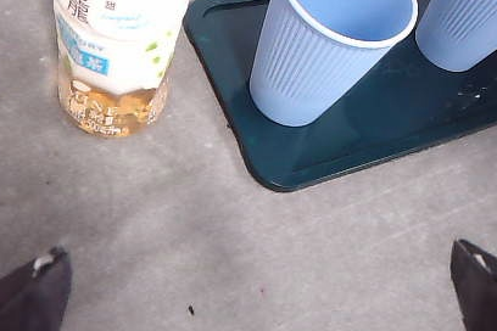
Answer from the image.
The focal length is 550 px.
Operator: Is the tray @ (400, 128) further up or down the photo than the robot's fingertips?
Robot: Up
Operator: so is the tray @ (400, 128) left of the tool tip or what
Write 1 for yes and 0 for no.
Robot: 0
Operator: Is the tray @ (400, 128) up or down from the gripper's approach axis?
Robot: Down
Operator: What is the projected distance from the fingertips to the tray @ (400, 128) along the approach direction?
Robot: About 27.9 centimeters
